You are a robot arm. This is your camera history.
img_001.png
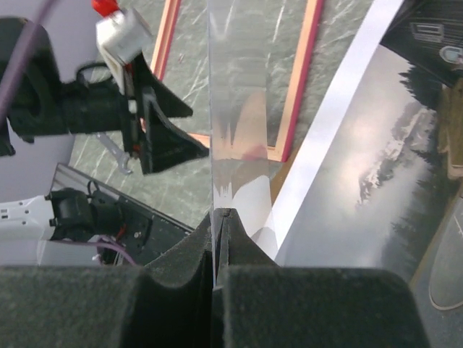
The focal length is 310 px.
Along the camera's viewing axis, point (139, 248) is 60.9 cm out.
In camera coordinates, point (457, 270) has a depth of 32.4 cm.
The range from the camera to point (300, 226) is 43.1 cm.
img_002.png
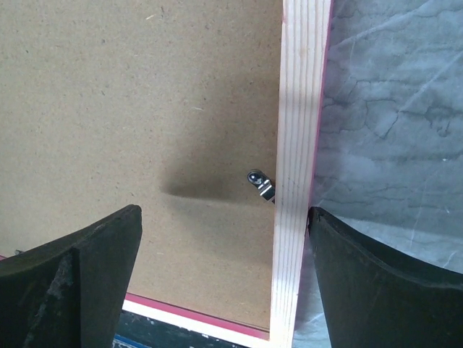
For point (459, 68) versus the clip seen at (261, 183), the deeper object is the clip seen at (261, 183).
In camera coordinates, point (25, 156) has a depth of 19.8 cm.
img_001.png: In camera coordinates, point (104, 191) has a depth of 69.4 cm.
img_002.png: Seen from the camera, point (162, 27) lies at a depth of 12.9 cm.
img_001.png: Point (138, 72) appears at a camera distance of 37.0 cm.
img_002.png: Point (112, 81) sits 15.0 cm from the camera.
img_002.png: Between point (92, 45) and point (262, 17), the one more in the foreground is point (262, 17).
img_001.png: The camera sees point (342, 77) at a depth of 42.4 cm.
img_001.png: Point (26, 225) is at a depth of 49.3 cm.
